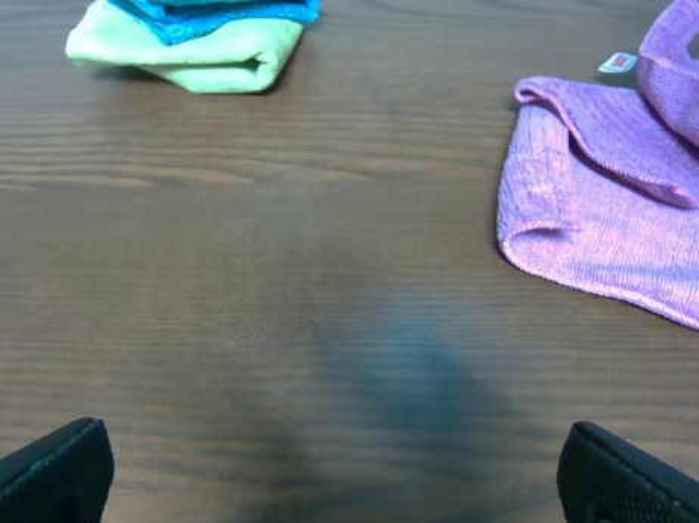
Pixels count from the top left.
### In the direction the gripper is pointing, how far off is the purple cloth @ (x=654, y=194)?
0.21 meters

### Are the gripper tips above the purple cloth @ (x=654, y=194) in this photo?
No

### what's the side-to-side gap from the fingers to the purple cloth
Right: 0.19 meters

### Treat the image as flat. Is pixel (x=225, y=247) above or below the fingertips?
Above

